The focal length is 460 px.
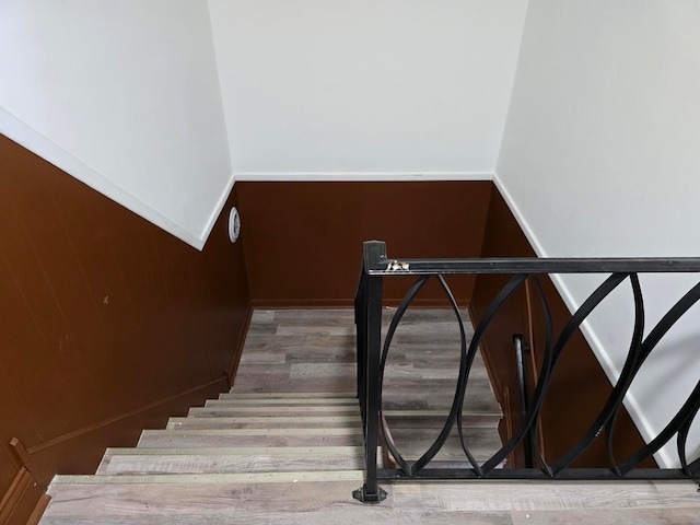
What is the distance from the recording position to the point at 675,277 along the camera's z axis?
1366 millimetres

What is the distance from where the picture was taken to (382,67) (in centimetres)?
276

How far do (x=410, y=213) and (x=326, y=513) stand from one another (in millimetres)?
2387

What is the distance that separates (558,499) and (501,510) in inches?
7.0

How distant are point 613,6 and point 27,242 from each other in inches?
83.3

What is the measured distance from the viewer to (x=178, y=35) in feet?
6.98

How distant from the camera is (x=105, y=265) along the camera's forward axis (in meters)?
1.54

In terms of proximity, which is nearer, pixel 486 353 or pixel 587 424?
pixel 587 424

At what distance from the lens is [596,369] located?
179 centimetres

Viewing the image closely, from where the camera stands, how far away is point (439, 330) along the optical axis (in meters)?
3.57

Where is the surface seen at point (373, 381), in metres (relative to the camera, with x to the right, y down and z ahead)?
(0.06, 0.29, 1.10)

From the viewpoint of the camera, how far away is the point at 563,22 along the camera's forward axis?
2123mm

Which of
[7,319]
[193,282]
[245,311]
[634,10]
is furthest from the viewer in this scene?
[245,311]

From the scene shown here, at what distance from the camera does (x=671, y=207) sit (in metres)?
1.41

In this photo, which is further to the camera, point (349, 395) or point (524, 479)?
point (349, 395)

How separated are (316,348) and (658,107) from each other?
103 inches

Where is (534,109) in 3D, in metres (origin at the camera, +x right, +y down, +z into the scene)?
(1.00, -0.83, 2.47)

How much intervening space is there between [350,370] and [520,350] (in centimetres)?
124

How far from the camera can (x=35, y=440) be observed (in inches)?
49.1

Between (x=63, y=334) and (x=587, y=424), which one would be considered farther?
(x=587, y=424)

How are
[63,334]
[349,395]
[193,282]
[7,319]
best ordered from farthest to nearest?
[349,395], [193,282], [63,334], [7,319]

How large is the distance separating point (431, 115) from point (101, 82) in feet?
6.55

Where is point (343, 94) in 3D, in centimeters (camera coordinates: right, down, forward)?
(-4, -105, 285)
